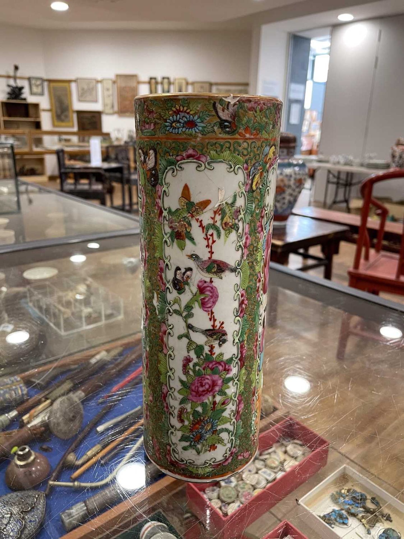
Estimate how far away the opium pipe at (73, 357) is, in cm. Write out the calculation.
Opposite edges: (20, 378), (141, 337)
Physical size ≈ 21.7 cm
Apparent size = √((141 - 20)² + (378 - 337)²) = 128 px
Focal length ≈ 420 px
Distance from the camera = focal length × physical size / apparent size = 420 × 21.7 / 128 = 71.2 cm
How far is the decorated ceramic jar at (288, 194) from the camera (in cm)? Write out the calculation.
Opposite edges: (291, 158), (285, 221)
Physical size ≈ 26.4 cm
Apparent size = √((291 - 285)² + (221 - 158)²) = 63 px
Distance from the camera = focal length × physical size / apparent size = 420 × 26.4 / 63 = 176.0 cm
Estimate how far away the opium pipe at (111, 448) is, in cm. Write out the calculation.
Opposite edges: (71, 479), (142, 421)
Physical size ≈ 11.0 cm
Apparent size = √((142 - 71)² + (479 - 421)²) = 92 px
Distance from the camera = focal length × physical size / apparent size = 420 × 11.0 / 92 = 50.2 cm
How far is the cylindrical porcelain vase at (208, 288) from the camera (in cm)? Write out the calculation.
Opposite edges: (205, 93), (205, 483)
Physical size ≈ 35.5 cm
Apparent size = 483 - 93 = 390 px
Distance from the camera = focal length × physical size / apparent size = 420 × 35.5 / 390 = 38.2 cm
